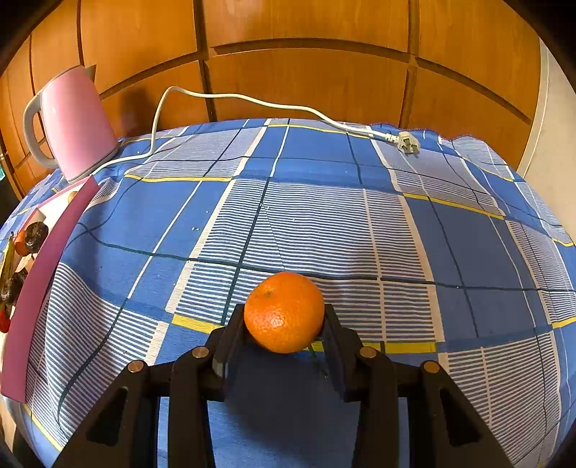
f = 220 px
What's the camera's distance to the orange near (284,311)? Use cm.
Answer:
9cm.
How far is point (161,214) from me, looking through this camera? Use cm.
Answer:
19cm.
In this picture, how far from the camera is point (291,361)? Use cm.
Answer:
11cm.
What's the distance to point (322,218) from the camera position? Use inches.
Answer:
7in.
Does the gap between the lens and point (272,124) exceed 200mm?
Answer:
Yep.
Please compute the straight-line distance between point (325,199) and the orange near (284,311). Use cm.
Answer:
13cm.
